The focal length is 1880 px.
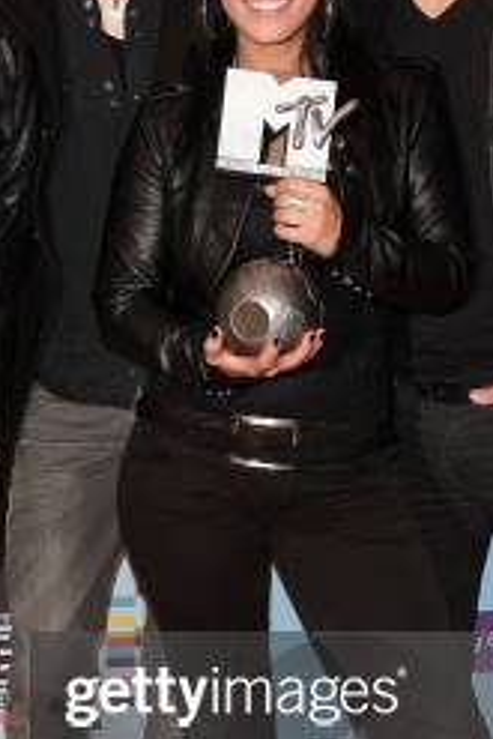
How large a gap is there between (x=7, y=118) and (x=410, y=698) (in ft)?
3.74

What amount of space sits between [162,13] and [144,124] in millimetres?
333

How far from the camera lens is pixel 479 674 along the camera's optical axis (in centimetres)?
416

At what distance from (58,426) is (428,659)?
81 cm

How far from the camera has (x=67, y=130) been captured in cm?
329

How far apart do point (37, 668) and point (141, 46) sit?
3.71ft

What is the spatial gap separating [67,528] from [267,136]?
0.88 metres

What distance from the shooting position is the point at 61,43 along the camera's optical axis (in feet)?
10.8

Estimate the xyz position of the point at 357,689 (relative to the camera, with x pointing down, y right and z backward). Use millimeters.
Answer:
(505, 174, -2965)

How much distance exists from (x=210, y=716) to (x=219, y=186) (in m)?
0.86

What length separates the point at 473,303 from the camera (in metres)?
3.18

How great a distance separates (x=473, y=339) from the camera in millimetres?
3180

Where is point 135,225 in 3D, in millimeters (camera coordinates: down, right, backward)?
(-229, -177, -3006)

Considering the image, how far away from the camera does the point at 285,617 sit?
413 centimetres

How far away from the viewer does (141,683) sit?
11.4 feet

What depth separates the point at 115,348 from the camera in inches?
119

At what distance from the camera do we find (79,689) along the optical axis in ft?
11.3

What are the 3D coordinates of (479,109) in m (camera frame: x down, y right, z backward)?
(-0.43, 0.38, -3.13)
